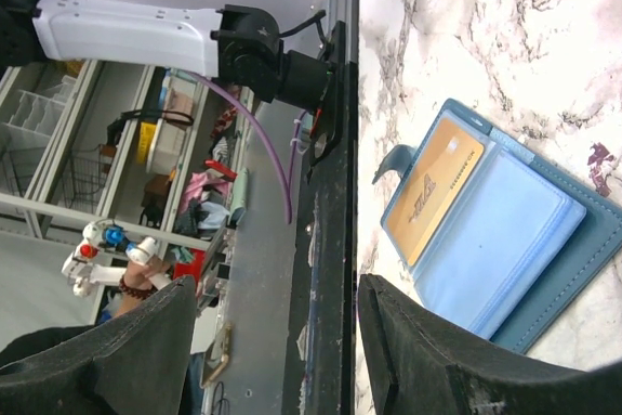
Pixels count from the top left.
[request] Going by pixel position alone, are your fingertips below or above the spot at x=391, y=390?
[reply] above
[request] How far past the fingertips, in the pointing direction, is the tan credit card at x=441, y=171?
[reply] 0.115 meters
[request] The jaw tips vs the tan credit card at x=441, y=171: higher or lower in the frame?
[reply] lower
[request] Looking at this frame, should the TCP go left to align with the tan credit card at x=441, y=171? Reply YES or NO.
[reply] NO
